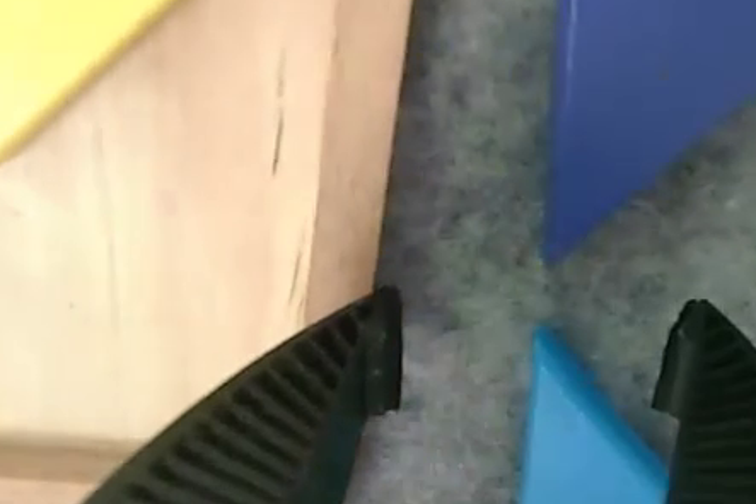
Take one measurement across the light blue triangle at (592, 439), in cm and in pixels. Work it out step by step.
Real span ≈ 2.3 cm
Edge pixels: (524, 432), (650, 445)
Span in the image = √((650 - 524)² + (445 - 432)²) = 127 px
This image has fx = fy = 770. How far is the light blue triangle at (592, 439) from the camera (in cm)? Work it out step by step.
Distance = focal length · real span / span in the image = 770 · 2.3 / 127 = 13.9 cm
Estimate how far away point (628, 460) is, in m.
0.133
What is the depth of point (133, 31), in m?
0.115
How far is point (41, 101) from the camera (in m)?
0.117
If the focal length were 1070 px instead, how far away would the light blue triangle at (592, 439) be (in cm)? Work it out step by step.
Distance = focal length · real span / span in the image = 1070 · 2.3 / 127 = 19.4 cm
